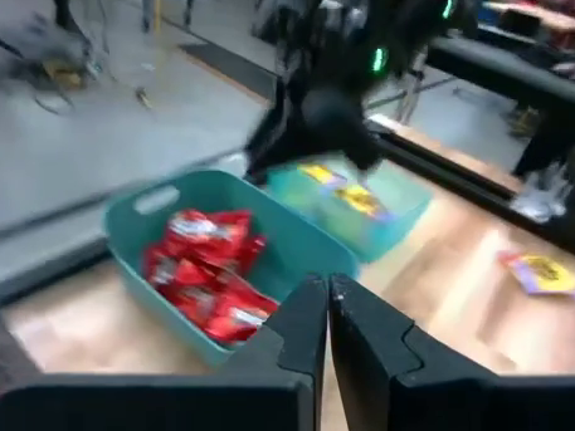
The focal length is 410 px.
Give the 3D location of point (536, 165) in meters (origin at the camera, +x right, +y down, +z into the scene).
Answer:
(0.541, -0.109, 0.875)

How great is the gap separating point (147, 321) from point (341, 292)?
0.307 metres

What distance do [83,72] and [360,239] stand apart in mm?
2956

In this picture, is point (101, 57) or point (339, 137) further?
point (101, 57)

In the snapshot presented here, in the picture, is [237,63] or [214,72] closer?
[214,72]

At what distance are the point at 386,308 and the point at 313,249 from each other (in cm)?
30.3

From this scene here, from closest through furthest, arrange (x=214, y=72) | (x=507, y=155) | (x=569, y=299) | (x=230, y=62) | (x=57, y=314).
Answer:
1. (x=57, y=314)
2. (x=569, y=299)
3. (x=507, y=155)
4. (x=214, y=72)
5. (x=230, y=62)

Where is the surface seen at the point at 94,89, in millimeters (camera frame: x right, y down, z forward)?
(-1271, -831, 2691)

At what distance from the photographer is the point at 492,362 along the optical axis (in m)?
0.396

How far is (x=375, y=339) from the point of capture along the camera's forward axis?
2.69 inches

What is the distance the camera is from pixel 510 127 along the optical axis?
3580 millimetres

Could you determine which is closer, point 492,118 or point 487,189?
point 487,189

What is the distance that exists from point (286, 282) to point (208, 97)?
2770 mm

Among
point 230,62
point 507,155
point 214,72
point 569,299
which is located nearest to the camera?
point 569,299

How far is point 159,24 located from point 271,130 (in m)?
4.370

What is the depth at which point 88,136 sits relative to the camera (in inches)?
87.71

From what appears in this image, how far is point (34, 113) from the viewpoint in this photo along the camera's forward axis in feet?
7.569

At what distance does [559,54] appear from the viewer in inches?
36.52

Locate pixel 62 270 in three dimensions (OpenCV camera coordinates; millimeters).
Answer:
(-204, 50, 369)

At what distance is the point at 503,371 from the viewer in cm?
39.0

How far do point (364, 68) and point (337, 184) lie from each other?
0.244 m

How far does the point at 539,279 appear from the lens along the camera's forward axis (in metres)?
0.514

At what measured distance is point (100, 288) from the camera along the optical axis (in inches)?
14.77
